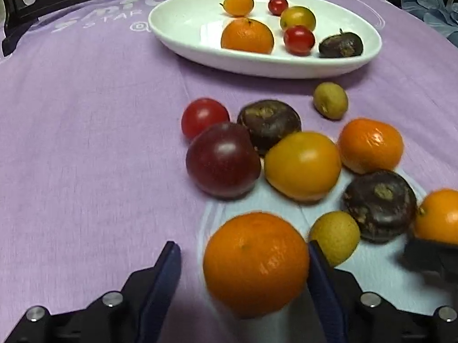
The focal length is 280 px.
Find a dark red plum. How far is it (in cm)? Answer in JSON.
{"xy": [222, 160], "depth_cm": 13.3}
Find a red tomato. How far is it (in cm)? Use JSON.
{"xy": [205, 115], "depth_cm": 15.9}
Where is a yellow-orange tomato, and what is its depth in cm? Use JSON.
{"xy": [303, 166], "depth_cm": 13.4}
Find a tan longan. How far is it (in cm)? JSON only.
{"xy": [333, 238], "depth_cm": 11.9}
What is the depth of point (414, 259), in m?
0.115
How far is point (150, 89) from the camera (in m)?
0.210
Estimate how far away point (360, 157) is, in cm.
15.0
